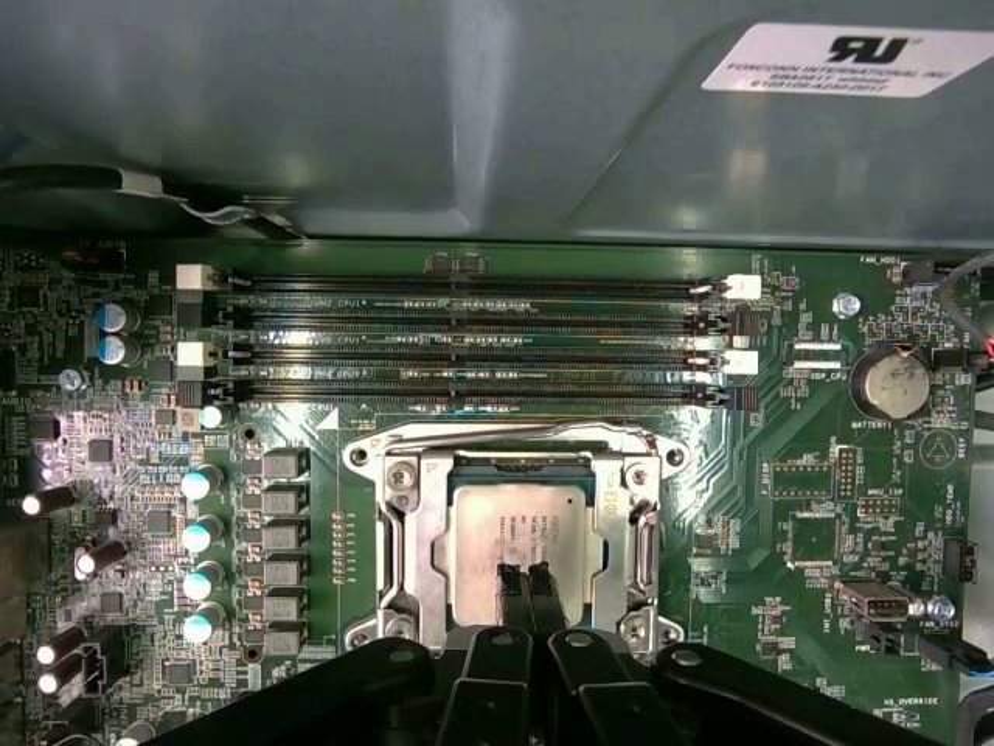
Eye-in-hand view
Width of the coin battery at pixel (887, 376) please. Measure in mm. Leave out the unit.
23

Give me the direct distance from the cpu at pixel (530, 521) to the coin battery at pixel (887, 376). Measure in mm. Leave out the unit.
117

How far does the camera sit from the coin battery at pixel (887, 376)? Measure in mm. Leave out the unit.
185

